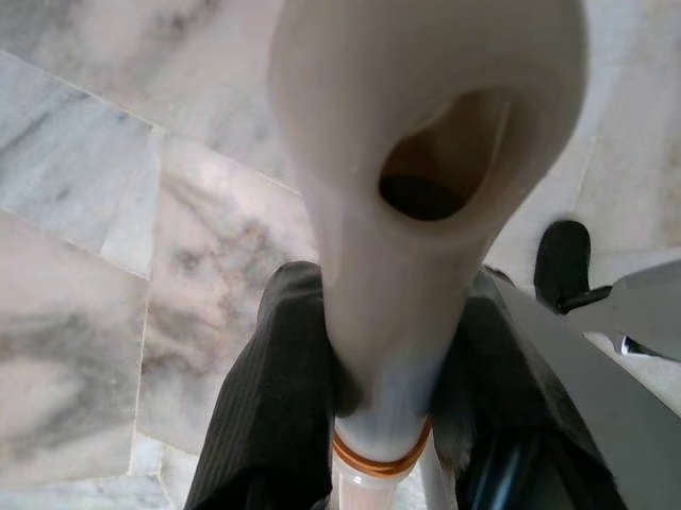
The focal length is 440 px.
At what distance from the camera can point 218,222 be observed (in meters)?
0.649

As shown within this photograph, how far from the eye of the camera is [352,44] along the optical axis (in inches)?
2.40

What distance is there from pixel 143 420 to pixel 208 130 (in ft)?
1.572

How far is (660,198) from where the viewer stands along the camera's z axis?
0.613 meters

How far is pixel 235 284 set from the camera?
0.664 meters

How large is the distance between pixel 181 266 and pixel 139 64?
297mm

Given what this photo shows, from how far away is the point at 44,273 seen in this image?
2.242ft

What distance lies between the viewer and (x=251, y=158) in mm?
632

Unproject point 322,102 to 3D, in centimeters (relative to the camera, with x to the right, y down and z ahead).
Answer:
(-0.3, -2.3, 6.5)

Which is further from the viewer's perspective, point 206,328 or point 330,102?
point 206,328

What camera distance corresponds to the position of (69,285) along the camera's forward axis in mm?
682

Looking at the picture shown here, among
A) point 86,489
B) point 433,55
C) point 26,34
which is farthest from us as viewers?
point 86,489

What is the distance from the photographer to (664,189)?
61.1 centimetres

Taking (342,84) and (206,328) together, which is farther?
(206,328)

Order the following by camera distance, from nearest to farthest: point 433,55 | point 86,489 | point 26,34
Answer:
1. point 433,55
2. point 26,34
3. point 86,489

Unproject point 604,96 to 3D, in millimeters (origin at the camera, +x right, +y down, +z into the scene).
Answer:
(354, -215, 594)

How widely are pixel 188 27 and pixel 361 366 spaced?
26.55 inches

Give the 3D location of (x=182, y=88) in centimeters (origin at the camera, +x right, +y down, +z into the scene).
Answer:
(-23.4, -23.5, 62.0)

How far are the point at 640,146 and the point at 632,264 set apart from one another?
0.166 meters

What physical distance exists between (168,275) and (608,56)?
0.699 m

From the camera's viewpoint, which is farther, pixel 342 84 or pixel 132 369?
pixel 132 369

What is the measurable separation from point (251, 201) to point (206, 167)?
81mm

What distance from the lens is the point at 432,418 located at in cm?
7.4
